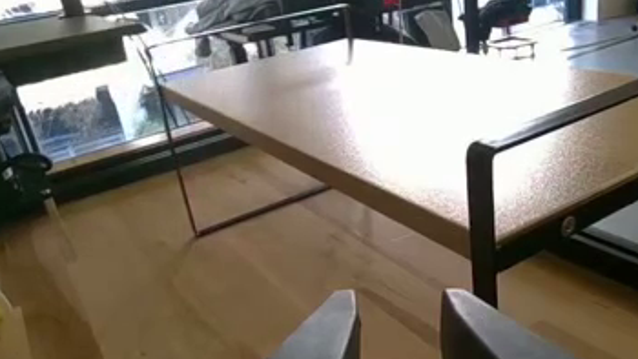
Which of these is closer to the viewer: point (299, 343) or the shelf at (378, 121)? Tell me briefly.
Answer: Weighing point (299, 343) against the shelf at (378, 121) for camera distance, the nearer is point (299, 343).
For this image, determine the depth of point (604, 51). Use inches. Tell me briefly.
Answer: From the viewpoint of this photo, point (604, 51) is 163.8 inches away.
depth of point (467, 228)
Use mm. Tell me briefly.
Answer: From the lens, point (467, 228) is about 198 millimetres away.
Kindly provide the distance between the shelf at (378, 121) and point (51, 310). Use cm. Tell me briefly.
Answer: The distance of the shelf at (378, 121) from point (51, 310) is about 32.6 centimetres.
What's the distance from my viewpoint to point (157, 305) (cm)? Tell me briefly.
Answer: The distance between the lens and point (157, 305) is 47.2 centimetres.
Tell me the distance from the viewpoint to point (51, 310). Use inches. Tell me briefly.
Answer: Relative to the camera, point (51, 310) sits at a depth of 19.2 inches.
